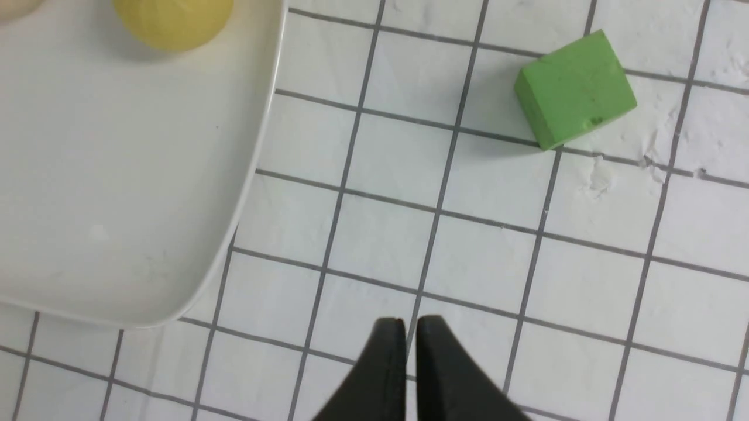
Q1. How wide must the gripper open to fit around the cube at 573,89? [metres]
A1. about 0.042 m

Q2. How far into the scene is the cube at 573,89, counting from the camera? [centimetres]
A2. about 21.2 cm

